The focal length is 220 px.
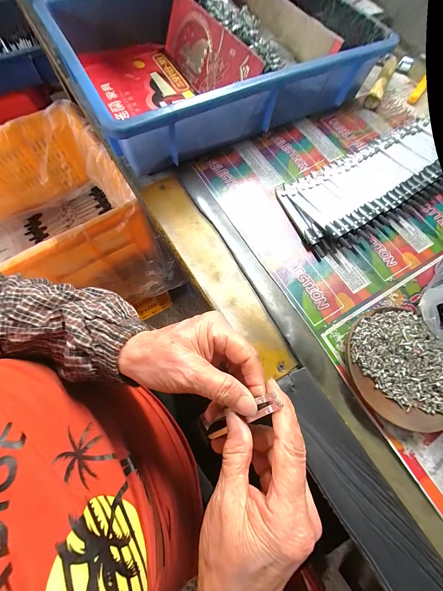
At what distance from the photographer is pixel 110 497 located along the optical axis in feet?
0.589

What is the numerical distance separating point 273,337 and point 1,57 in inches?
38.14

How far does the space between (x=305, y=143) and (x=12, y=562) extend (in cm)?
49.8

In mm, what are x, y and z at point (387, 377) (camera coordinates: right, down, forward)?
(163, 82, 224)

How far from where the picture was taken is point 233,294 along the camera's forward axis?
25.5 centimetres

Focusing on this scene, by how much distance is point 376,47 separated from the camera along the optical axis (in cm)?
30.7

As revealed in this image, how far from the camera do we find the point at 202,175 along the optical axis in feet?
1.023

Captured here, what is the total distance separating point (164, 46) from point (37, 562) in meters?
0.633

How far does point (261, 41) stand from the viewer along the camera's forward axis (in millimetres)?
294

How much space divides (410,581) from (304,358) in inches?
6.99

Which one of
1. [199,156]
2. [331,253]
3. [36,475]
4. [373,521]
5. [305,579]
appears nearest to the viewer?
[36,475]

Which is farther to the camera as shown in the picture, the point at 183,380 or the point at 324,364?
the point at 324,364

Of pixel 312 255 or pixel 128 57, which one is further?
pixel 128 57

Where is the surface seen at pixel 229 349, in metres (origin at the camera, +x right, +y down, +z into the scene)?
(0.006, 0.042, 0.175)

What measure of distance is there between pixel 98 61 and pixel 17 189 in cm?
41.9

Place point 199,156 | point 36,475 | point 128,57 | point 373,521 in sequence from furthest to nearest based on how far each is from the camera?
point 128,57 → point 199,156 → point 373,521 → point 36,475

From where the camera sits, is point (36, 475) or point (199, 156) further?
point (199, 156)

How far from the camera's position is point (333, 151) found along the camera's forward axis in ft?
1.129

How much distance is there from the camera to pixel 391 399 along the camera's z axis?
22.1 centimetres

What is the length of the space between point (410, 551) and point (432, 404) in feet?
0.389

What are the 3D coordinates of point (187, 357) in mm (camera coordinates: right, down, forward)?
(-25, 47, 167)

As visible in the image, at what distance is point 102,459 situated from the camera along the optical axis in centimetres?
19.1

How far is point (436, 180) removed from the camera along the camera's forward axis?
0.311m
